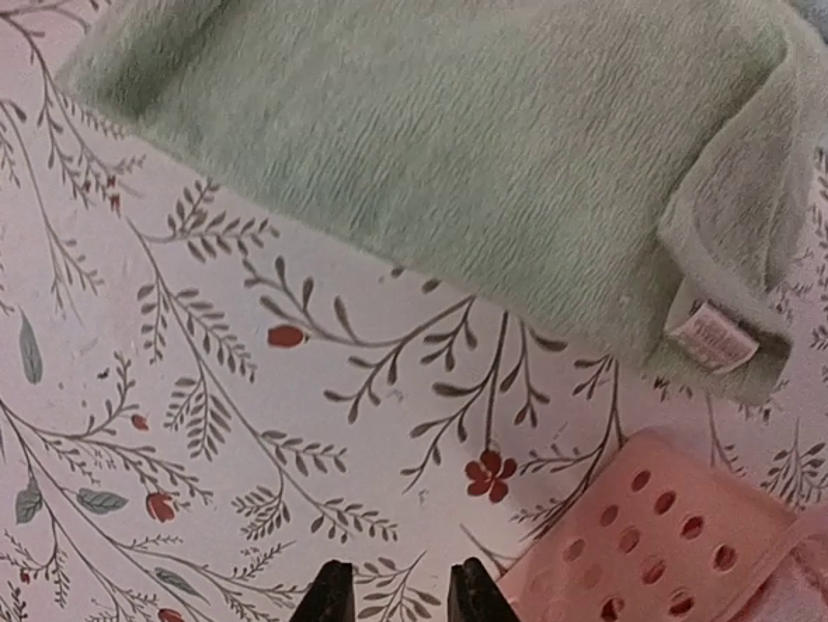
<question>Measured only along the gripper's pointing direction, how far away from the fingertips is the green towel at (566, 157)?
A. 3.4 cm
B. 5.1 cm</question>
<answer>B</answer>
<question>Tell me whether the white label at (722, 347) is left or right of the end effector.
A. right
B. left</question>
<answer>A</answer>
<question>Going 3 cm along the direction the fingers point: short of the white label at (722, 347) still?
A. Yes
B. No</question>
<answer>A</answer>
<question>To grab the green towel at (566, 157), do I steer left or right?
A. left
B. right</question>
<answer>B</answer>
